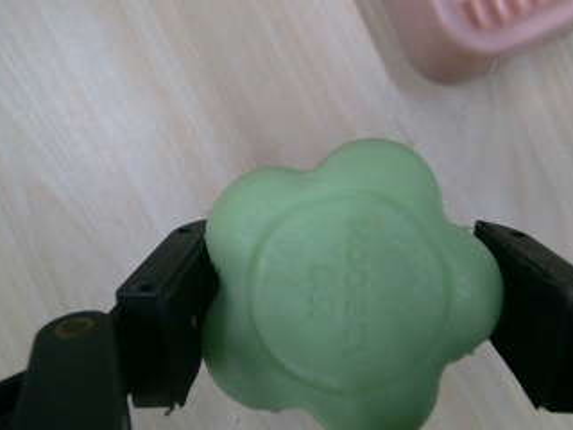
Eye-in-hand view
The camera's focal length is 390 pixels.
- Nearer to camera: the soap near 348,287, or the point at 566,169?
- The soap near 348,287.
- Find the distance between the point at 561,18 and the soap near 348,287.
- 12.9cm.
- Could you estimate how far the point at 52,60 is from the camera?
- 15.9cm.
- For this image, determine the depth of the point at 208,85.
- 16.0cm.
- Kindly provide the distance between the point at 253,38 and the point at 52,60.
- 8.1cm.
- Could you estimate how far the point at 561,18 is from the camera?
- 12.7cm.
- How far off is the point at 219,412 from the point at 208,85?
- 14.0cm.
